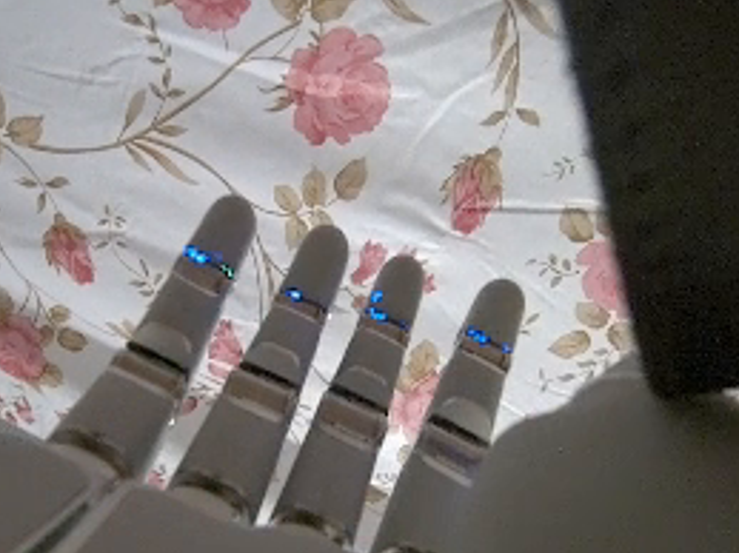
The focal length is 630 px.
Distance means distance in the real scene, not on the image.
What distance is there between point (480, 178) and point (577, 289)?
0.308 ft

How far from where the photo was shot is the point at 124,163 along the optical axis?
16.92 inches

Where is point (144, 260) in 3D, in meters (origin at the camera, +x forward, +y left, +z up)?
(0.453, 0.162, 0.008)

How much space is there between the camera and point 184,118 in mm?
414

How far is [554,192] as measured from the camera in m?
0.40

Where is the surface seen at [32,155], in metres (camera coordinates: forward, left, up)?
(0.435, 0.229, 0.073)

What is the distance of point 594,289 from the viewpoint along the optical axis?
16.68 inches

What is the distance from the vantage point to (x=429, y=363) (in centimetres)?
45.5

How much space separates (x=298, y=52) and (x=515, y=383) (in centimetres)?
24.7

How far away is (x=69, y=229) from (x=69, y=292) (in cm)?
4.6

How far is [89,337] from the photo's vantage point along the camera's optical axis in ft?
1.58

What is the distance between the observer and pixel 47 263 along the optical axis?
0.46 m

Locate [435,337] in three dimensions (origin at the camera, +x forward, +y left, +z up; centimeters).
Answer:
(44.7, -4.5, -4.2)

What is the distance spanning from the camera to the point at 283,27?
38.7 centimetres

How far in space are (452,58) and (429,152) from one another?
0.05 meters

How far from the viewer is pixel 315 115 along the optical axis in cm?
40.4
